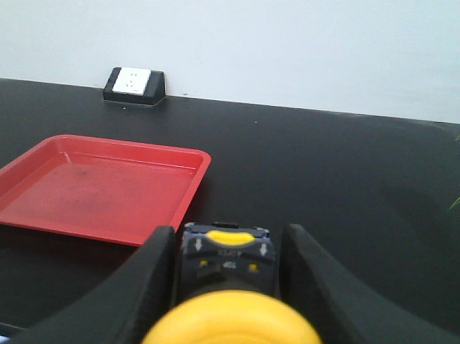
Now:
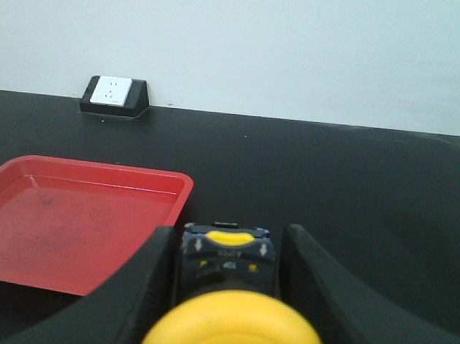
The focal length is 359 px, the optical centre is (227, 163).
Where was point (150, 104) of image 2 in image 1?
[167, 93]
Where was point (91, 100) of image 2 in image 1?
[114, 89]
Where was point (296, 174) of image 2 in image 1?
[303, 154]
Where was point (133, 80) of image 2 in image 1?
[152, 71]
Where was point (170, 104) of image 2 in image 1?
[185, 94]
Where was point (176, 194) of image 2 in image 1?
[195, 169]
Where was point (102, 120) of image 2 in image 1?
[124, 108]
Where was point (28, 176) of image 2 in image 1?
[63, 153]
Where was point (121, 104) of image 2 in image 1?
[141, 93]
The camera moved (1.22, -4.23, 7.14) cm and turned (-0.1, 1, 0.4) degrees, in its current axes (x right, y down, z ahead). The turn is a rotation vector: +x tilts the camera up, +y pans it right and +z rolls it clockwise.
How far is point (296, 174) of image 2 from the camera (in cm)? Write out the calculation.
In image 1: (303, 154)
Lens distortion: small
Without the rotation = (303, 154) rotated by (0.1, -1, -0.4) degrees = (296, 153)
Disparity in y = 153 − 174 = -21 px
Pixels from centre = 153 − 163 = -10 px
Depth = (focal length × move down − pixels from centre × move ahead) / disparity = (359 × (-4.23) − (-10) × 7.14) / (-21) = (-1518.57 − (-71.4)) / (-21) = -1447.17 / (-21) = 68.9 cm
